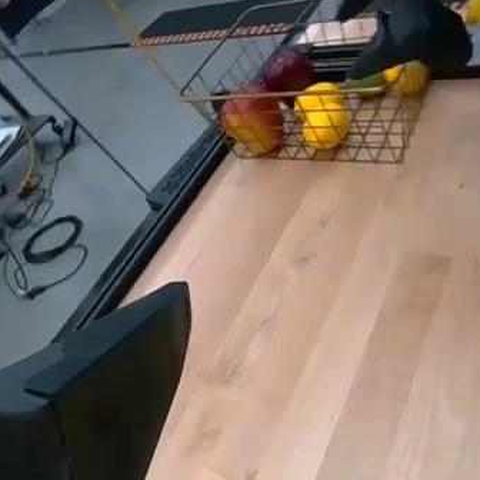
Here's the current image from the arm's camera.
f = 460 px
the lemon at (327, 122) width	56mm
